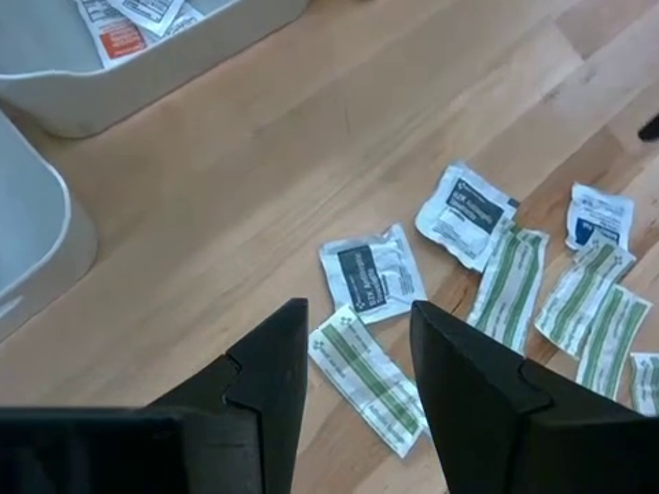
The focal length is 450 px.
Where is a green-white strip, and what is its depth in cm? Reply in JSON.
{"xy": [625, 309], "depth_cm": 29.5}
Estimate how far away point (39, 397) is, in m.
0.212
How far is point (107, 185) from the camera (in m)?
0.233
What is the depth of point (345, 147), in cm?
26.7
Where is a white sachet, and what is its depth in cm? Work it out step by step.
Position in the image: (368, 262)
Endpoints: (329, 289), (415, 263)
Size in the image = √((415 - 329)² + (289 - 263)²) = 90 px
Real size ≈ 5.4 cm
Distance from the camera = focal length · real size / size in the image = 450 · 5.4 / 90 = 27.0 cm
